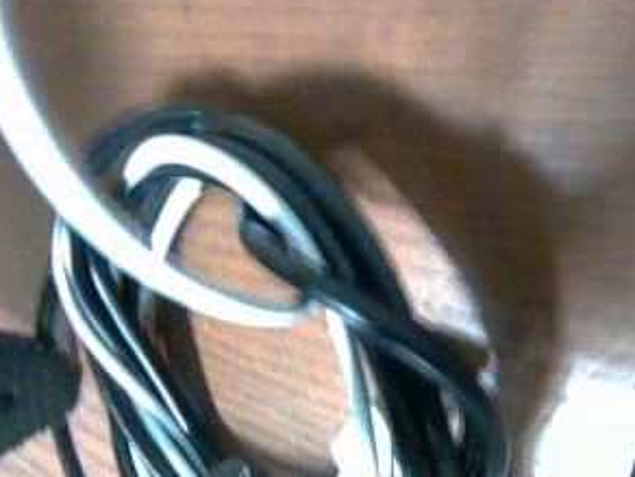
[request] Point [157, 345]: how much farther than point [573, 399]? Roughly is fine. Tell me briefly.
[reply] The distance from the camera to point [157, 345] exceeds that to point [573, 399] by 3 in.
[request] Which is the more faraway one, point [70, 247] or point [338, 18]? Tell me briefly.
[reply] Of point [70, 247] and point [338, 18], the camera is farther from point [70, 247].
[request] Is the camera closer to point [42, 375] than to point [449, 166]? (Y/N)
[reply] N
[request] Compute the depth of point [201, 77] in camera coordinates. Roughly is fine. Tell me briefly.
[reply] The distance between the lens and point [201, 77] is 6 in.
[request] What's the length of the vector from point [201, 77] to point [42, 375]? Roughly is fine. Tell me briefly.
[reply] Taking depth into account, point [201, 77] and point [42, 375] are 3 in apart.
